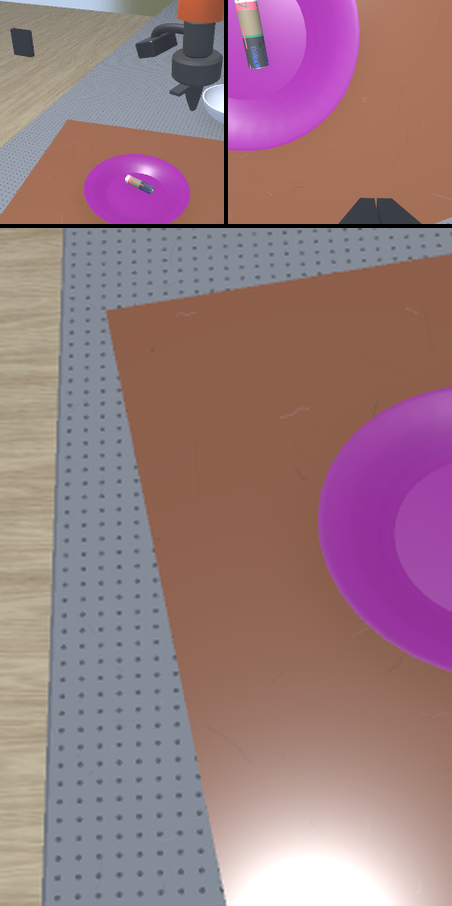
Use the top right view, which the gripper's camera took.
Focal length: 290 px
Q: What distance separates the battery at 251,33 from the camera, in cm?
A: 19.8 cm
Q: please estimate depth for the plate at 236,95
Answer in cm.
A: 22.8 cm
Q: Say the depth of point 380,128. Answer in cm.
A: 24.2 cm
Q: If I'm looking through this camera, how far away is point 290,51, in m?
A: 0.216 m
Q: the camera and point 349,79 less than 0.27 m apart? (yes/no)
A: yes
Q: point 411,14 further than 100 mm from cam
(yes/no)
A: yes
